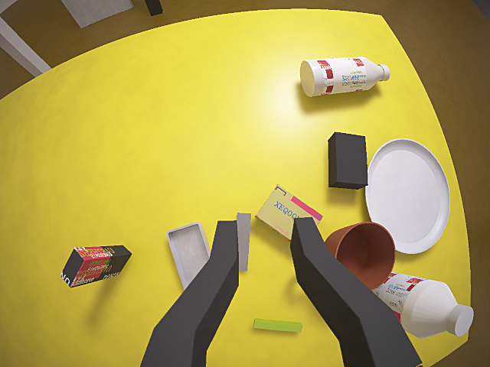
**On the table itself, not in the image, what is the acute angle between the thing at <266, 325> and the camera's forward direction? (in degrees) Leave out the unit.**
78

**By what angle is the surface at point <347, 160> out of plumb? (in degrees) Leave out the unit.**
90

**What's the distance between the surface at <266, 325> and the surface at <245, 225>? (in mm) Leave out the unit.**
139

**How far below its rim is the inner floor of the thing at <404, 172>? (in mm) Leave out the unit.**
13

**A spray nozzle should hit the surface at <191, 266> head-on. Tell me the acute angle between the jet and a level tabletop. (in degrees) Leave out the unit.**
90

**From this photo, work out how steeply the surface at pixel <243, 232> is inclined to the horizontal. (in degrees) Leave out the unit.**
0

